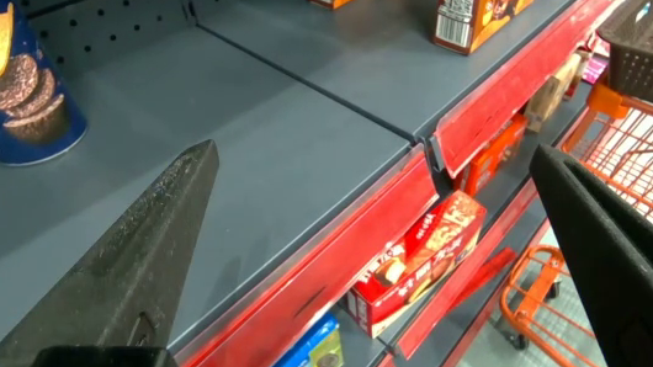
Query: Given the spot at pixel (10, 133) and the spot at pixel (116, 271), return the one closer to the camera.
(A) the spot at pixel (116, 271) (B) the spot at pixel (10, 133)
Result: (A) the spot at pixel (116, 271)
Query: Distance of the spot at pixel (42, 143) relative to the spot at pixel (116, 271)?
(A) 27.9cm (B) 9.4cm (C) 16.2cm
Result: (A) 27.9cm
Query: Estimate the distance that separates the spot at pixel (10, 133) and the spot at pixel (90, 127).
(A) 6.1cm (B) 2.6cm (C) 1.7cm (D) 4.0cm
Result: (A) 6.1cm
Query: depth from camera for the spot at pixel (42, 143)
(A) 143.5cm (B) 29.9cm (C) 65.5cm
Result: (B) 29.9cm
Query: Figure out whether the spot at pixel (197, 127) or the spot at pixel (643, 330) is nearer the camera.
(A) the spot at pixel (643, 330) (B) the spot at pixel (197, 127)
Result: (A) the spot at pixel (643, 330)
